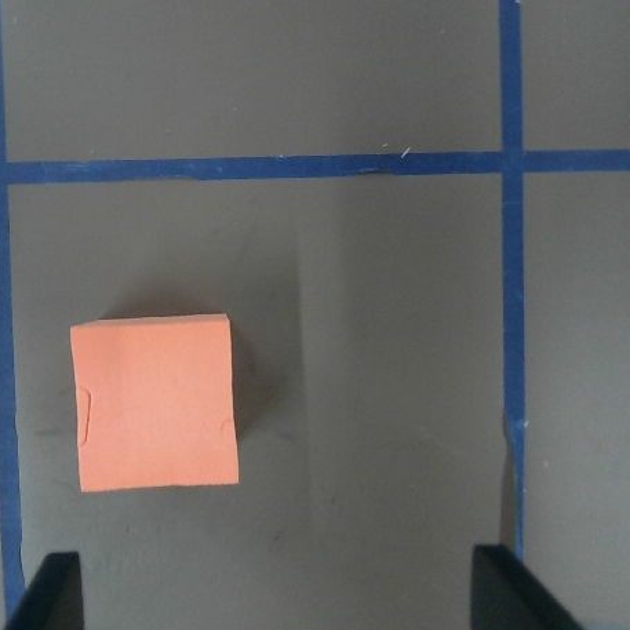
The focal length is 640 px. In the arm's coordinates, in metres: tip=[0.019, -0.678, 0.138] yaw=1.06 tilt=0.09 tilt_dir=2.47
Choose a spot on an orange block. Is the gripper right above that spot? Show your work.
Orange block: at (153, 375)
Going straight down, the gripper lands at: (248, 456)
Error right in the image ≈ -0.038 m
Error up in the image ≈ 0.043 m
Image right, in the arm's axes = (cos(yaw), sin(yaw)) = (cos(1.06), sin(1.06)) = (0.489, 0.872)
Image up, in the arm's axes = (-sin(yaw), cos(yaw)) = (-0.872, 0.489)
Move = error right * image right + error up * image up = -0.038 * (0.489, 0.872) + 0.043 * (-0.872, 0.489) = (-0.056, -0.012) m
Target = tip + move = (0.019, -0.678) + (-0.056, -0.012) = (-0.037, -0.690) m
Length of the move = sqrt((-0.056)^2 + (-0.012)^2) = 0.057 m
Lined up (within 0.02 m)? 0.057 >= 0.02, so no
